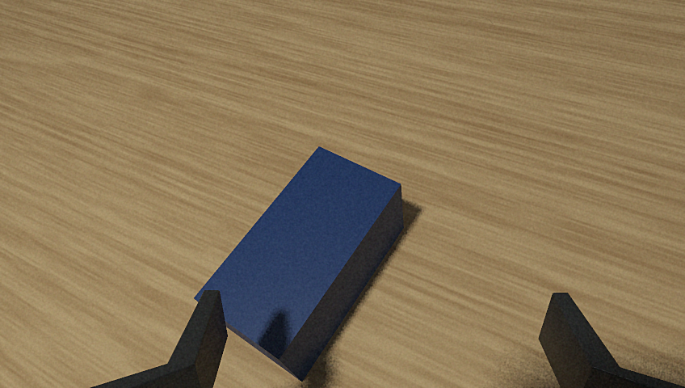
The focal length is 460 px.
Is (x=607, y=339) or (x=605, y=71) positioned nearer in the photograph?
(x=607, y=339)

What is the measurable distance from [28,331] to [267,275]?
0.117 meters

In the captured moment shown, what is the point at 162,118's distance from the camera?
10.01 inches

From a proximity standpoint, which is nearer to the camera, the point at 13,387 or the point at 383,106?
the point at 13,387

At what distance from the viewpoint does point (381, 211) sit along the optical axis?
16.4 centimetres

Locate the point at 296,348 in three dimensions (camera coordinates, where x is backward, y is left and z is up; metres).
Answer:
(-0.150, 0.015, -0.050)

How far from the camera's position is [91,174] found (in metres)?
0.239

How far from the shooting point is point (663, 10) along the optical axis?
0.246m

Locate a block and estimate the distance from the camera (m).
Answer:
[308,259], 0.158 m

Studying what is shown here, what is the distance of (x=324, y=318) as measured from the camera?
160 millimetres

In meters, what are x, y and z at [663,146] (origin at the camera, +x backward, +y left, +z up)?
(-0.201, -0.139, 0.020)

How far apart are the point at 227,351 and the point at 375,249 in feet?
0.227

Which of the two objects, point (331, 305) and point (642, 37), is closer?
point (331, 305)

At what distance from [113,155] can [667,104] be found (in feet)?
0.892

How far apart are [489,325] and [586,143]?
0.097 m

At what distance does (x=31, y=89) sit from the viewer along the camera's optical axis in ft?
0.932

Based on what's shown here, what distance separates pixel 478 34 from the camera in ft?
0.839

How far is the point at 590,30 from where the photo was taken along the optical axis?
0.806ft
